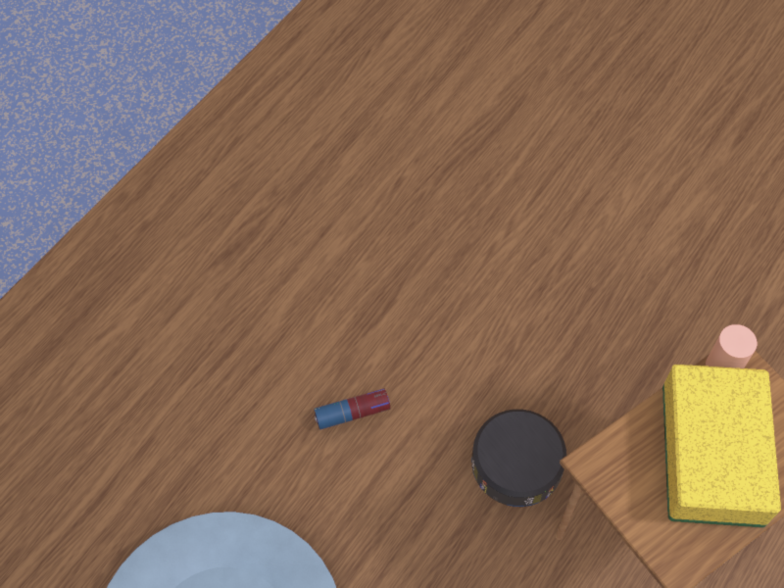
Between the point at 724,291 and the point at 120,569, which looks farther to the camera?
the point at 724,291

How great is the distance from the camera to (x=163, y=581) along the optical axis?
1.000 m

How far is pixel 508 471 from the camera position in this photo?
1.015m

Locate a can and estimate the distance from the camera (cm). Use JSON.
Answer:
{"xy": [518, 458], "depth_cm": 102.1}

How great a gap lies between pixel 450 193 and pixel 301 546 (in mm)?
408

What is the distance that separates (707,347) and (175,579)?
549 mm

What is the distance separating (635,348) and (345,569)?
35.4cm

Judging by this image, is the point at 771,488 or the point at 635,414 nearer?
the point at 771,488

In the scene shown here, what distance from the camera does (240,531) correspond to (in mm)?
1013

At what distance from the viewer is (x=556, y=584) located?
1001 millimetres

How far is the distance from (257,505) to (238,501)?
1.8 cm

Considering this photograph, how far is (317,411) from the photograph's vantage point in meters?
1.061

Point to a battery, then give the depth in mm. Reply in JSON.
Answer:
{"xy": [352, 409], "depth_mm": 1061}

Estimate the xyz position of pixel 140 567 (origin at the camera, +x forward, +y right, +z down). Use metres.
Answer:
(0.999, -0.222, 0.242)

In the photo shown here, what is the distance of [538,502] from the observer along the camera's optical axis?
3.378ft

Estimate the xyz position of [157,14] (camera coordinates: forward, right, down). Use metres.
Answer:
(2.391, -0.496, -0.591)

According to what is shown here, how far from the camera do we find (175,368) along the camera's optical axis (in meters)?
1.106

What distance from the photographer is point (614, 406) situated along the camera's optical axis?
1.081m

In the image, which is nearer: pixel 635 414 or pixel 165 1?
pixel 635 414
